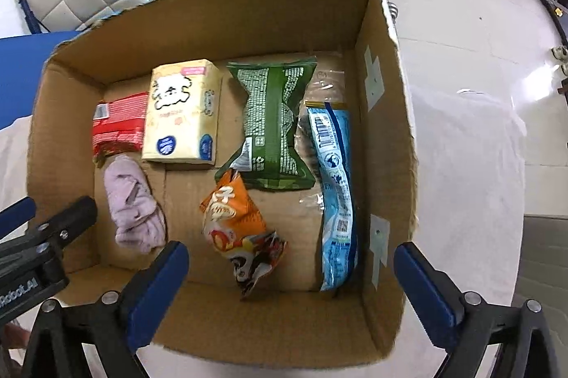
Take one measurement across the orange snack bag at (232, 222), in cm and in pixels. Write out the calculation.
Real size ≈ 7.6 cm
Opposite edges: (211, 192), (268, 273)
Apparent size = √((268 − 211)² + (273 − 192)²) = 99 px
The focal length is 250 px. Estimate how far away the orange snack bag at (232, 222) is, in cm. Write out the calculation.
Depth = focal length × real size ÷ apparent size = 250 × 7.6 ÷ 99 = 19.2 cm
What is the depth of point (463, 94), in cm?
22.2
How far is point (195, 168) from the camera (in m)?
0.241
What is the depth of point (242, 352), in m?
0.124
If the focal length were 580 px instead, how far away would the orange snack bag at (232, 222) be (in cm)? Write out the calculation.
Depth = focal length × real size ÷ apparent size = 580 × 7.6 ÷ 99 = 44.5 cm
